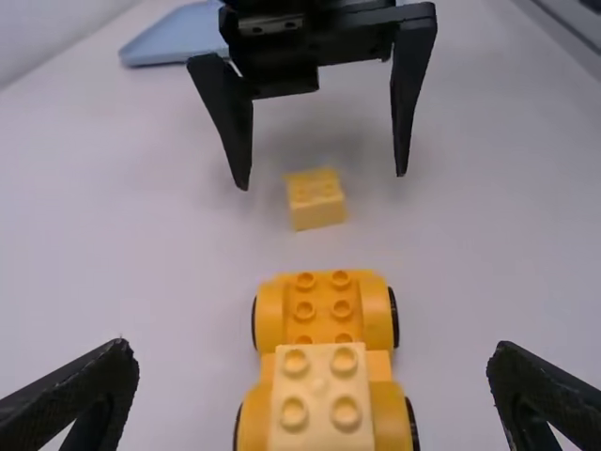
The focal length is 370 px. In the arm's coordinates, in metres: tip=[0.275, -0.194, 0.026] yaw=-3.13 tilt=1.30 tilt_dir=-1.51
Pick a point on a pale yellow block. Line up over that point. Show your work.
Pale yellow block: at (320, 388)
Going straight down, the gripper lands at: (325, 406)
Error right in the picture: about -0.001 m
Error up in the picture: about 0.005 m
Picture right, in the arm's axes = (cos(yaw), sin(yaw)) = (cos(-3.13), sin(-3.13)) = (-1.000, -0.012)
Picture up, in the arm's axes = (-sin(yaw), cos(yaw)) = (0.012, -1.000)
Move = error right * picture right + error up * picture up = -0.001 * (-1.000, -0.012) + 0.005 * (0.012, -1.000) = (0.001, -0.005) m
New position = tip + move = (0.275, -0.194) + (0.001, -0.005) = (0.276, -0.199) m
Length of the move = sqrt(0.001^2 + (-0.005)^2) = 0.005 m
Lined up before moving (within 0.02 m)? 0.005 < 0.02, so yes
